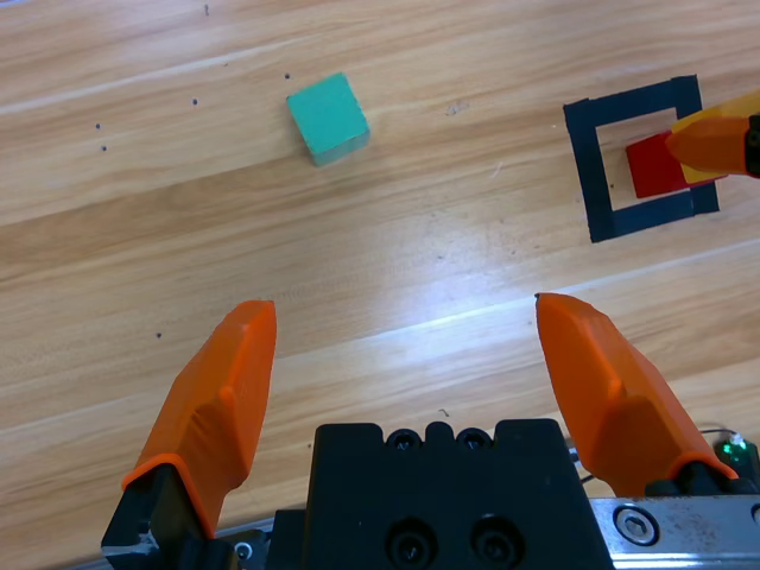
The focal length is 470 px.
The worktop is at a depth of thirty-four centimetres.
The width of the green cube is four centimetres.
The scene depth at the green cube is twenty-nine centimetres.
